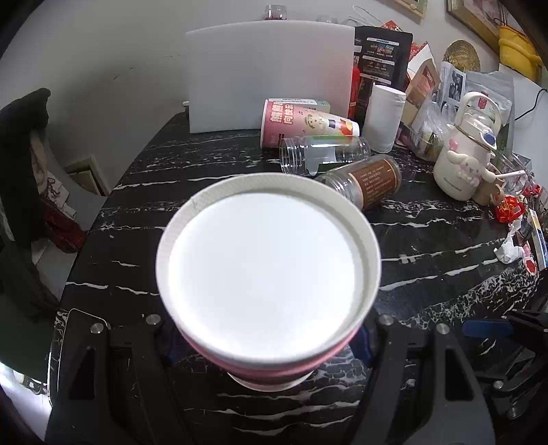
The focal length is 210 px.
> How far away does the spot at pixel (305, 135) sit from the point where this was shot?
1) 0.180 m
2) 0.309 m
2
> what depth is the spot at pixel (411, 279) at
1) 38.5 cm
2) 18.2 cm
2
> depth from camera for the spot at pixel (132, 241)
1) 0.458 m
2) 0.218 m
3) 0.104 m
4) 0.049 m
2
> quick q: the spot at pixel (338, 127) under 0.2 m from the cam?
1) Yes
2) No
2
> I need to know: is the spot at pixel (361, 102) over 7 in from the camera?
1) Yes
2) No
1
